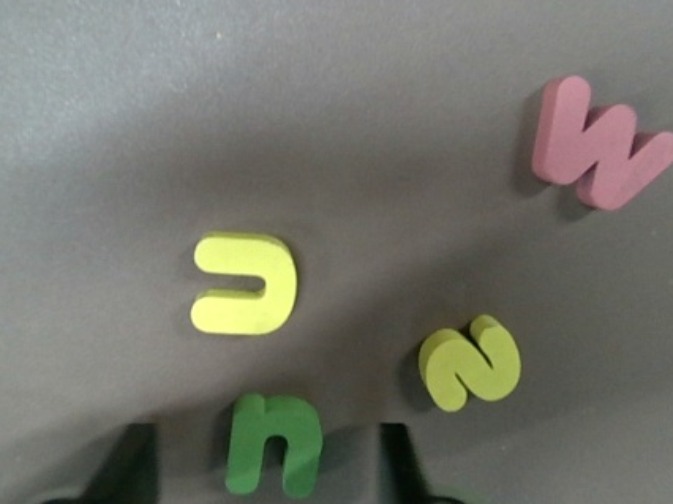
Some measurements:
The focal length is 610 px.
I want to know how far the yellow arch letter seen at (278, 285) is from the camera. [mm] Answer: It's 147 millimeters away.
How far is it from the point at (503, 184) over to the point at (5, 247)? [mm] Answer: approx 123 millimeters
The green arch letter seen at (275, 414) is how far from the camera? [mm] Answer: Estimated at 155 millimeters.
